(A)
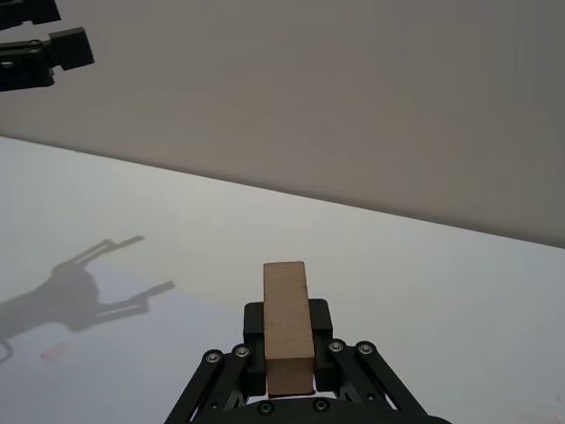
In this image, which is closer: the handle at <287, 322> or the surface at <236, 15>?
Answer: I'd say the handle at <287, 322>.
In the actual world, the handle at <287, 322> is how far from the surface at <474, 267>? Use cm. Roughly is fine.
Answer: Just about 27 cm.
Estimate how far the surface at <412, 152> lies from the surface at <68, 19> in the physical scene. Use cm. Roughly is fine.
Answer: That's roughly 46 cm.
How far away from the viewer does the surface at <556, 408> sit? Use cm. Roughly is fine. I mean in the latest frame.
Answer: The surface at <556, 408> sits about 26 cm away.
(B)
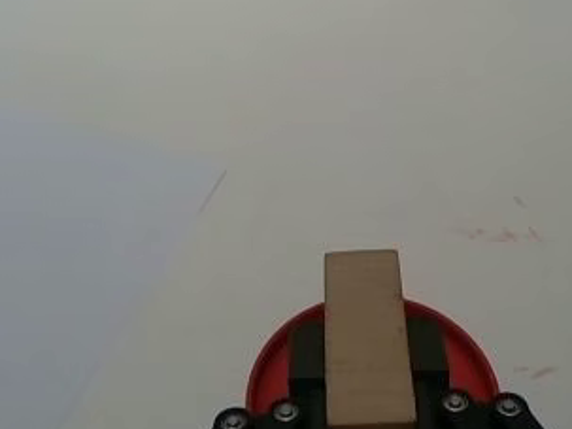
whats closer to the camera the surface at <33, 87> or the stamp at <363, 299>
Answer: Going with the stamp at <363, 299>.
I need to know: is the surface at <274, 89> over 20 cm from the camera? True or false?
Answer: true
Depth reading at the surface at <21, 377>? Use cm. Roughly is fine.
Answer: Depth: 23 cm.
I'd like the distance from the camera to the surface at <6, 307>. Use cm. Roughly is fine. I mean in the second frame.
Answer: Depth: 24 cm.
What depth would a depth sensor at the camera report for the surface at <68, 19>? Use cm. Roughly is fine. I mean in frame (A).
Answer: Roughly 52 cm.
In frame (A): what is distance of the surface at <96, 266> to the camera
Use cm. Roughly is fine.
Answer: That's 39 cm.
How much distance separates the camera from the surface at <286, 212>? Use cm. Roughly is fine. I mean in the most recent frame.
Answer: The depth is 26 cm.
